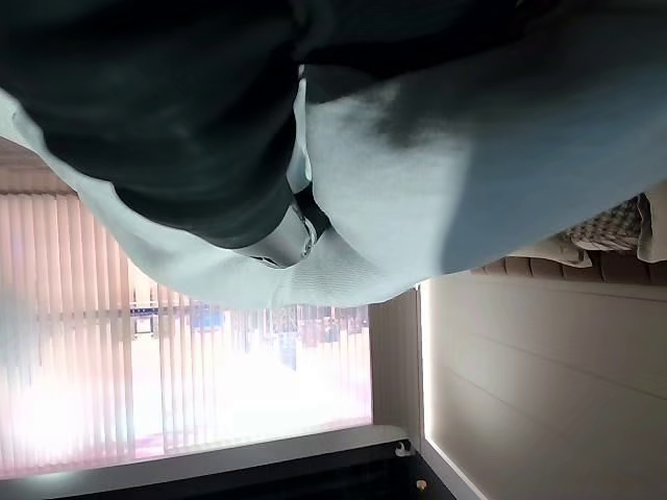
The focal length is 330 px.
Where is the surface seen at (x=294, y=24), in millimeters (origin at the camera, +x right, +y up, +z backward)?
(-5, 48, -66)

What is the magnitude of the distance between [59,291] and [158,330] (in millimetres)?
541

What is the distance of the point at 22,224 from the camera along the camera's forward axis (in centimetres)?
172.3

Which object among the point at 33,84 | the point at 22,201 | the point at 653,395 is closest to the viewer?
the point at 33,84

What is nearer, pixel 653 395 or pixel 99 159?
pixel 99 159

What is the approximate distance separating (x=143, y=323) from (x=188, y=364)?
0.343m

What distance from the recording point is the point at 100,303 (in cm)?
181.6

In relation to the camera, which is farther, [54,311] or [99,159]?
[54,311]

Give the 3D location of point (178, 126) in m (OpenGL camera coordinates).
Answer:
(-0.027, 0.027, -0.063)

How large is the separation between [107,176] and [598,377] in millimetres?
1499

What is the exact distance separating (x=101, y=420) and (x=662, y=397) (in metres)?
2.433

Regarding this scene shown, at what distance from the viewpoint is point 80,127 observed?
0.208 feet

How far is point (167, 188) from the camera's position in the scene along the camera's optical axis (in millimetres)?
79

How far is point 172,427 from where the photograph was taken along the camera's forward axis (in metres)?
1.925

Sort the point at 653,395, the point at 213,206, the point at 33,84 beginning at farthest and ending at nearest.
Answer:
the point at 653,395 → the point at 213,206 → the point at 33,84

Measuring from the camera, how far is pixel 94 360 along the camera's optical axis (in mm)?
1818

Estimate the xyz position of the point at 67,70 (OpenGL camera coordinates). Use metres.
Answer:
(-0.041, 0.032, -0.054)

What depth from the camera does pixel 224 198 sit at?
0.083 meters

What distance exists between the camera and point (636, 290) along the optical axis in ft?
3.361

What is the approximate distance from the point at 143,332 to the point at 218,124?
208.6cm

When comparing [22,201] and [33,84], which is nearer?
[33,84]

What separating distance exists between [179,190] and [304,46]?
43 mm

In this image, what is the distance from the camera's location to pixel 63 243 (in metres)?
1.767
